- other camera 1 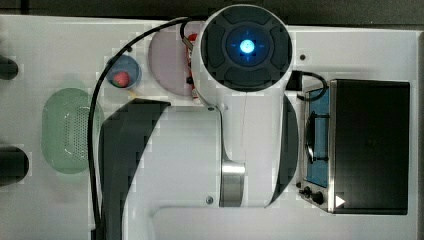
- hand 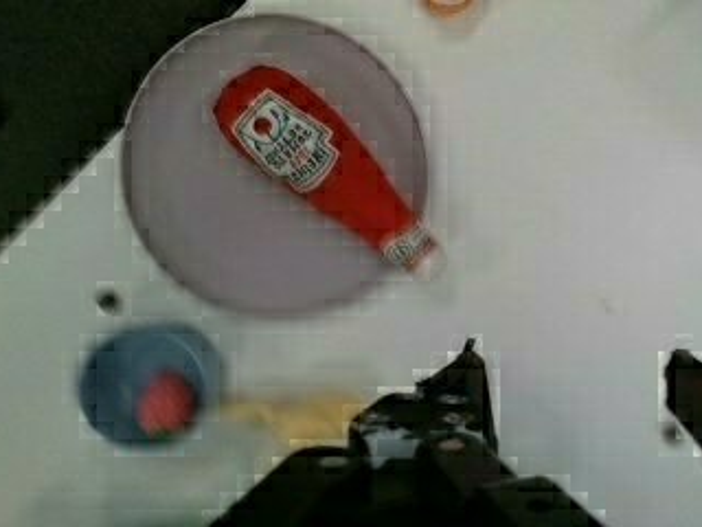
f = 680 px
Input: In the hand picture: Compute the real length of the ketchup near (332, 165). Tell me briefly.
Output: It comes to about 21.8 centimeters.
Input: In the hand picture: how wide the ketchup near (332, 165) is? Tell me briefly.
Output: That'd be about 6.4 centimeters.
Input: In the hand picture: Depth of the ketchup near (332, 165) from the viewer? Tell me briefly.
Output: Around 53.3 centimeters.
